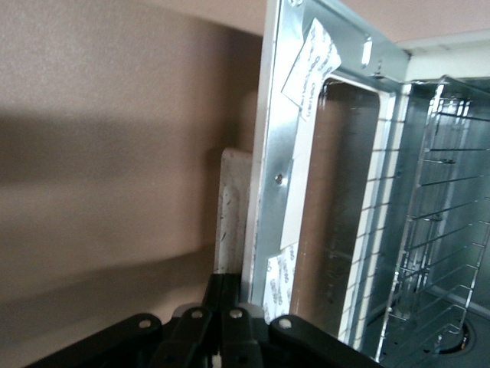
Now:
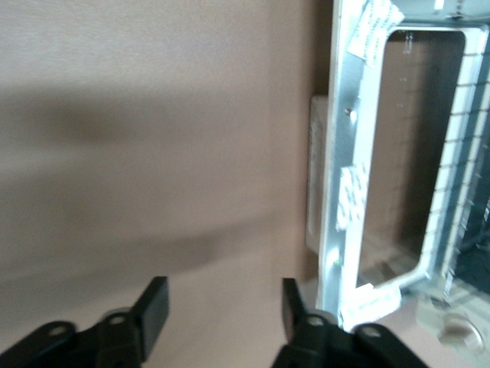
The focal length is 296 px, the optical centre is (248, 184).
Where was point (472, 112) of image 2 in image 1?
[381, 178]
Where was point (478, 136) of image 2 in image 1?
[386, 203]
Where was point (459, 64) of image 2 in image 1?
[374, 128]
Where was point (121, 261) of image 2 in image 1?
out of view
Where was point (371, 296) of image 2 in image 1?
out of view
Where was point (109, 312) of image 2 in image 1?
on the gripper
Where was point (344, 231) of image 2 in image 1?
hidden
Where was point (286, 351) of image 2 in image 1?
on the gripper
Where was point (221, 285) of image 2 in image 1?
out of view
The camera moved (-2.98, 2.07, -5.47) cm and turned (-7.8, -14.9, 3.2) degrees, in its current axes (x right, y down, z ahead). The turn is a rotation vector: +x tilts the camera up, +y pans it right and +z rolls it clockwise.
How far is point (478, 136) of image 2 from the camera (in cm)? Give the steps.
Same point in image 1: (386, 203)
Lens distortion: small
With the camera's turn undone = (386, 203) rotated by (7.8, 14.9, -3.2) degrees = (496, 151)
Shift in x = 496 - 478 = 18 px
Pixels from centre = 496 - 248 = 248 px
Depth = (focal length * move right - pixels from centre * move ahead) / shift = (296 * (-2.98) - 248 * (-5.47)) / 18 = (-882.08 - (-1356.56)) / 18 = 474.48 / 18 = 26.4 cm
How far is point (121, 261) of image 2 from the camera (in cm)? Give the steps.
Same point in image 1: out of view, so can't triangulate
Estimated depth: about 19.6 cm
